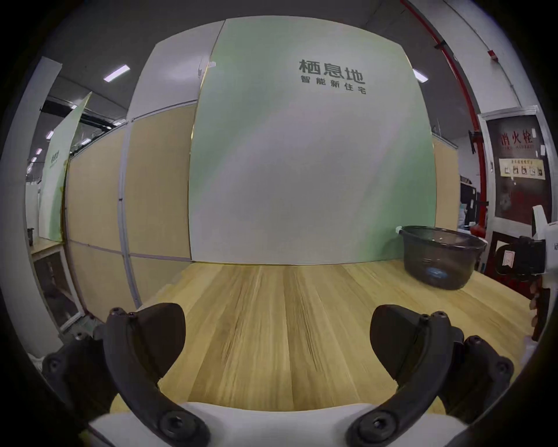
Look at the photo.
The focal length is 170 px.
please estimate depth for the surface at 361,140 The camera is 54.3 centimetres from the surface at 361,140.
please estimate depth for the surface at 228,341 The camera is 23.9 centimetres from the surface at 228,341.
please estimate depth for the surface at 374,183 The camera is 56.7 centimetres from the surface at 374,183.
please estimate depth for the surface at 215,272 The camera is 51.7 centimetres from the surface at 215,272.
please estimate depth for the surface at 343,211 The camera is 57.8 centimetres from the surface at 343,211.
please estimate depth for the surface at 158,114 The camera is 49.6 centimetres from the surface at 158,114.
